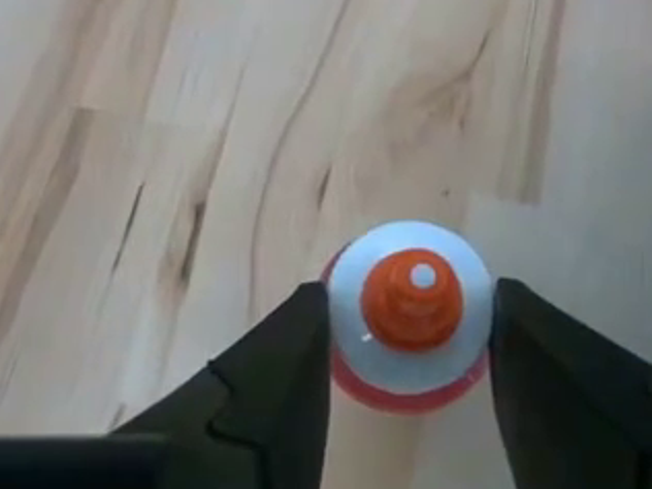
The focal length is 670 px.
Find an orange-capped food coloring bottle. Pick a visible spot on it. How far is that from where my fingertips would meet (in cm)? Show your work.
Where the fingertips would meet: pixel (417, 317), depth ≈ 11.0 cm
Orange-capped food coloring bottle: pixel (407, 279), depth ≈ 10.0 cm
Ahead = object depth - fingertip depth = 10.0 - 11.0 = -1.0 cm
Right of the fingertips ≈ -0.2 cm
Down from the fingertips ≈ -0.7 cm
Straight-line distance = sqrt(ahead^2 + right^2 + down^2) = sqrt((-1.0)^2 + (-0.2)^2 + (-0.7)^2) = 1.2 cm
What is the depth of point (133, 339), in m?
0.20
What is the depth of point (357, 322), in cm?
10.4
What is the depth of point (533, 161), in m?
0.21
